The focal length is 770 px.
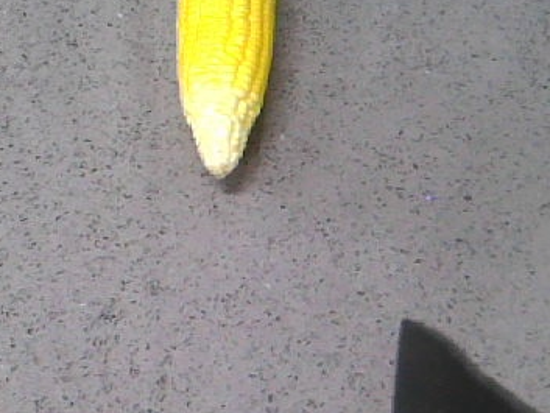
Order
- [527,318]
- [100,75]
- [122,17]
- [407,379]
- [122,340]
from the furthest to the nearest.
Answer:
[122,17]
[100,75]
[527,318]
[122,340]
[407,379]

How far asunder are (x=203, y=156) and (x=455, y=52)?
161 mm

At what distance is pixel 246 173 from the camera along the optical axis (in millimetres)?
354

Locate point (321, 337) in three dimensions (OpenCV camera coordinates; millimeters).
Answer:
(18, 52, 308)

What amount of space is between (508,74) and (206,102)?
16.7 centimetres

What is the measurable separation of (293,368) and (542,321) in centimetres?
10.2

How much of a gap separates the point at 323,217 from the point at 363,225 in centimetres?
1.8

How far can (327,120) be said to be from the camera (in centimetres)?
37.7

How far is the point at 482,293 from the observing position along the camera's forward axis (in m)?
0.327

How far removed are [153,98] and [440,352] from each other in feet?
0.944

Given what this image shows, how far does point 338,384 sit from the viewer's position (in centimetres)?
29.7

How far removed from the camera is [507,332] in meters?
0.318

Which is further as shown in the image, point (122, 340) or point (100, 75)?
point (100, 75)

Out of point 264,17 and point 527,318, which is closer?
point 527,318

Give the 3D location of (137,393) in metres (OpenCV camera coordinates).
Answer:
(-0.051, 0.070, 0.286)

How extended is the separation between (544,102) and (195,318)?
0.209 m

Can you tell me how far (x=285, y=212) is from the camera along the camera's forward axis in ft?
1.124

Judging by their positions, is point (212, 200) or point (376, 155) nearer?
point (212, 200)

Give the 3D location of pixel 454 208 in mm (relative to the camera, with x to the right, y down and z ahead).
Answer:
(78, 1, 352)

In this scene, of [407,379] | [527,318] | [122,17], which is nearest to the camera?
[407,379]

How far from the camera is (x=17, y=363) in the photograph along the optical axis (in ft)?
0.944

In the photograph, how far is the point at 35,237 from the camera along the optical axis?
0.322m

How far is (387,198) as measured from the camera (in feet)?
1.157
